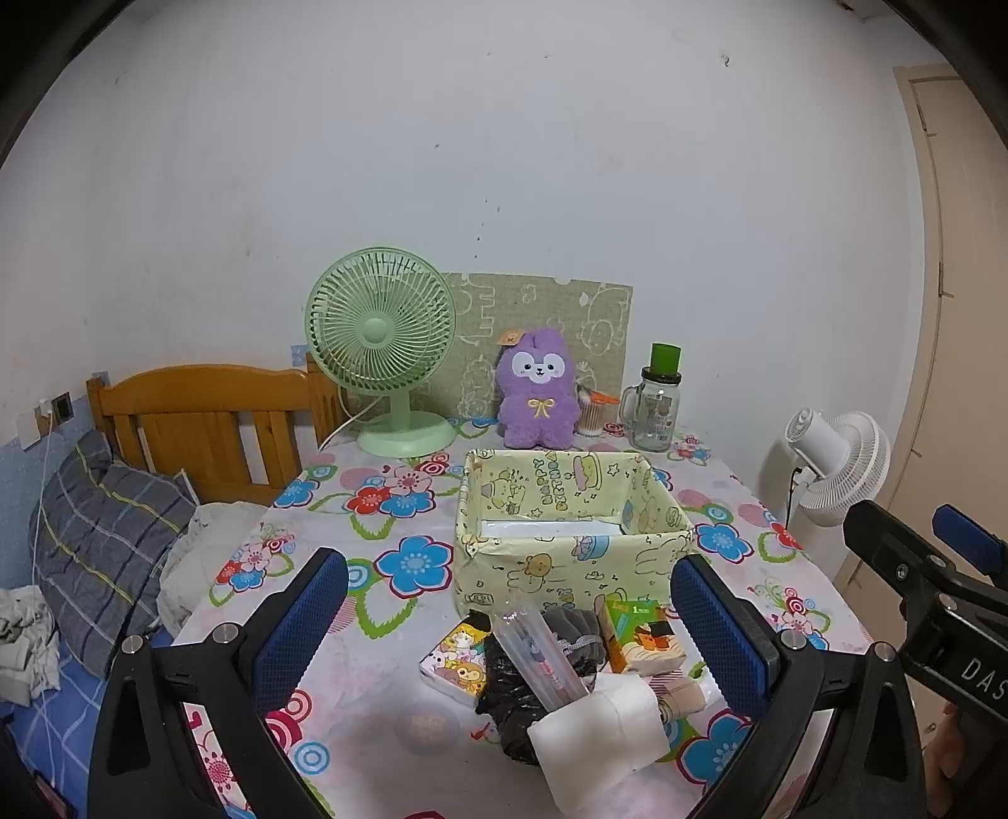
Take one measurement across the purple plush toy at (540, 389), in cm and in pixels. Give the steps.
Physical size ~ 12.2 cm
Opposite edges: (502, 392), (573, 387)
Size in the image = sqrt((573 - 502)**2 + (392 - 387)**2) = 71 px
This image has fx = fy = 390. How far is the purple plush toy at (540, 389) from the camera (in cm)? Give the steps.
Depth = focal length * physical size / size in the image = 390 * 12.2 / 71 = 67.0 cm
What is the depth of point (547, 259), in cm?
66.0
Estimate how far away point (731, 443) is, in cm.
82.1
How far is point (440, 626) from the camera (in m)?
0.308
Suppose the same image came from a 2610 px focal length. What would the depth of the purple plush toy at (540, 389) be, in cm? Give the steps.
Depth = focal length * physical size / size in the image = 2610 * 12.2 / 71 = 448.5 cm
